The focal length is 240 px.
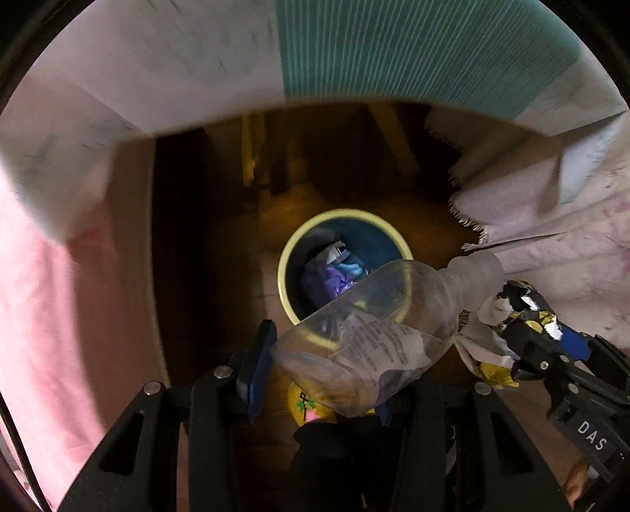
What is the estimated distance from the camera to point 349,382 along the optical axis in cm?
7.0

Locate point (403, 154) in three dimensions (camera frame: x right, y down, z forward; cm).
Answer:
(19.5, -24.5, 46.6)

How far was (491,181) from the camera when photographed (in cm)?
40.8

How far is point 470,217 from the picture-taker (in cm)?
54.2

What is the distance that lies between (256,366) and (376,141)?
0.759 meters

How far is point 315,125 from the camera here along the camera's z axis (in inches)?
26.64

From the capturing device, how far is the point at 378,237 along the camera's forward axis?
0.454 m

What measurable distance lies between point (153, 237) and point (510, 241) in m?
0.797

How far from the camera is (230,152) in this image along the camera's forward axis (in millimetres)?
668

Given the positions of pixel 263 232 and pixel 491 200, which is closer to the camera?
pixel 491 200

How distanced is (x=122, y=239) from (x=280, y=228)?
1.380ft

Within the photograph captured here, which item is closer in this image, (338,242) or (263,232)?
(338,242)

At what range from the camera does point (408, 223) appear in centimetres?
64.6

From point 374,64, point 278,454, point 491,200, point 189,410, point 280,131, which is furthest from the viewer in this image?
point 278,454

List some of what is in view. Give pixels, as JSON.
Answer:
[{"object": "clear plastic bottle", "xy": [377, 323]}]

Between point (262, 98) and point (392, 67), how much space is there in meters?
0.090

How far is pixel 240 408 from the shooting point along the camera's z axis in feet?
0.222

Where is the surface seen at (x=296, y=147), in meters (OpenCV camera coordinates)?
(-0.054, -0.356, 0.668)
